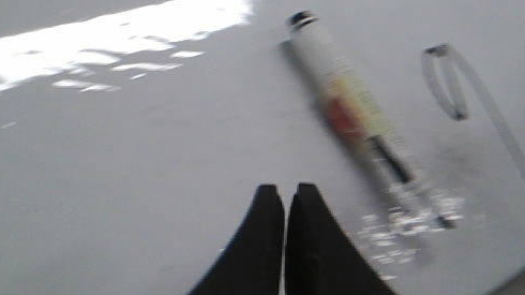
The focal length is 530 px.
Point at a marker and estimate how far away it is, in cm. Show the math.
Position in the image: (353, 112)
Edges: (289, 20), (421, 211)
Size in pixels = √((421 − 289)² + (211 − 20)²) = 232 px
Real size ≈ 13.3 cm
Depth = focal length × real size / size in pixels = 530 × 13.3 / 232 = 30.4 cm
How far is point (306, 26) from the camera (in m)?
0.299
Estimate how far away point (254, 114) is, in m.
0.283
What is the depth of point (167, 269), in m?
0.234
